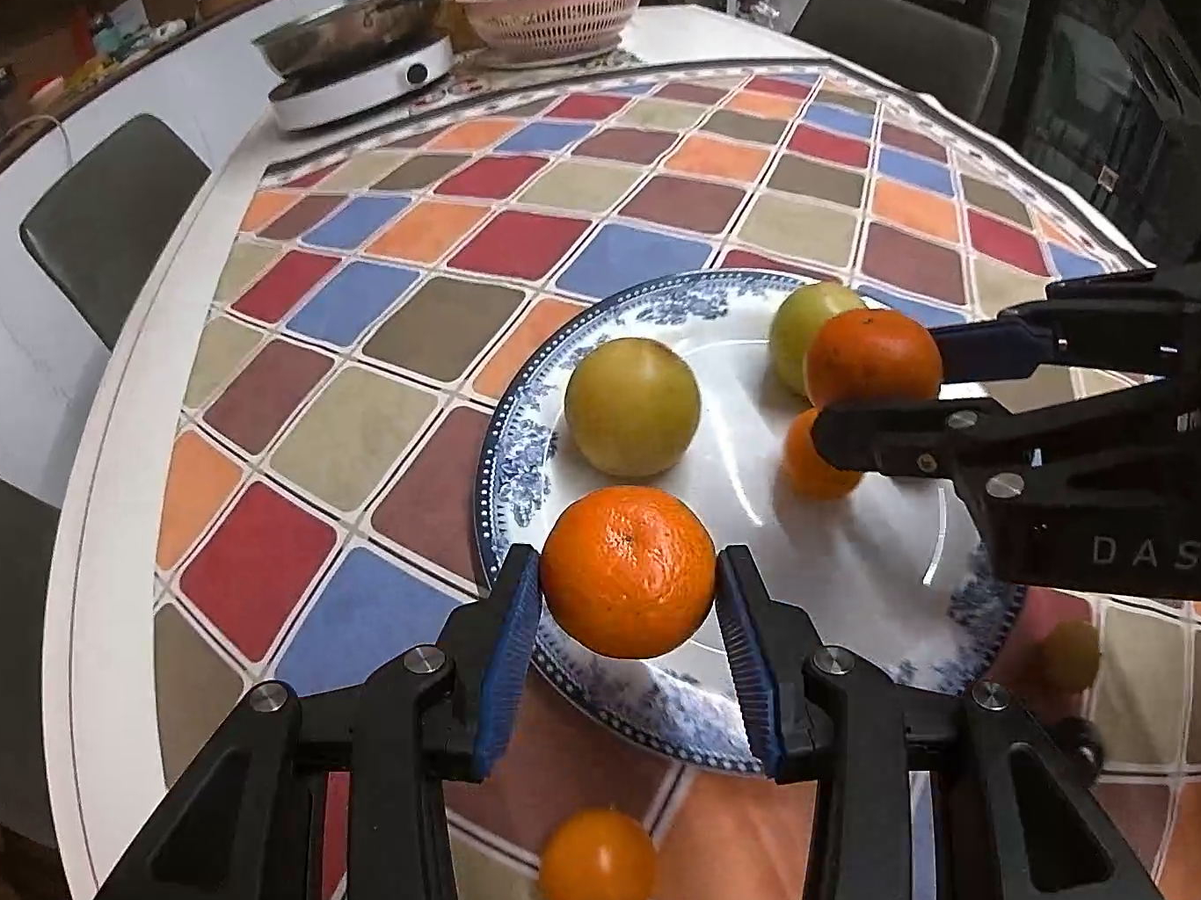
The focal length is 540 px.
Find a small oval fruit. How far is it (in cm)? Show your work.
Pixel: (631, 398)
Edge pixels: (611, 341), (655, 474)
Size in the image = sqrt((655 - 611)^2 + (474 - 341)^2) = 140 px
Physical size: about 4.8 cm
Depth = focal length * physical size / size in the image = 540 * 4.8 / 140 = 18.5 cm
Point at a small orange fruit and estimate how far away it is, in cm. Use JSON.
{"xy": [626, 561], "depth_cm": 10.2}
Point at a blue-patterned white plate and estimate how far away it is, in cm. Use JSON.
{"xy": [890, 572], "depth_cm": 17.2}
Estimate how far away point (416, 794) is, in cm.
4.9
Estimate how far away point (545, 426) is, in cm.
20.9
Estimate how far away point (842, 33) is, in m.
0.618
